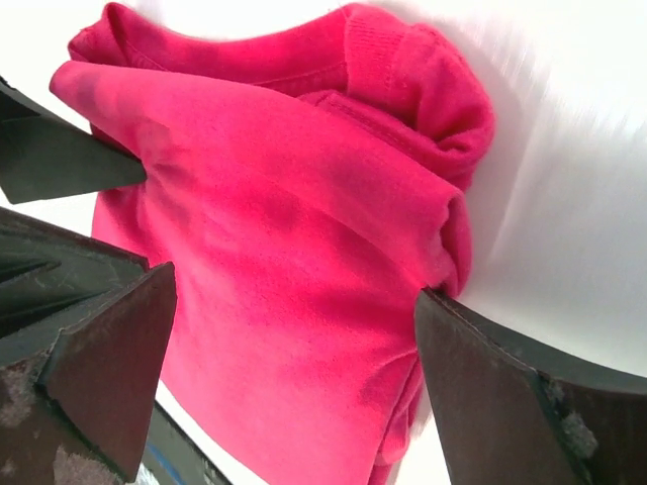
Along the camera's viewing axis, the shirt at pixel (292, 244) is one hundred seventy-four millimetres out.
The surface at (397, 180) lies at roughly one hundred thirty-six millimetres from the camera.
From the viewpoint of this photo, the surface at (373, 418) is one hundred sixty-seven millimetres away.
The surface at (246, 255) appears at a camera distance of one hundred ninety millimetres.
The surface at (302, 55) is at a depth of one hundred sixty-four millimetres.
As the crow flies, the shirt at pixel (292, 244) to the surface at (450, 448) is ninety-one millimetres.
Of the surface at (213, 250) and the surface at (266, 123), nearest the camera position is the surface at (266, 123).
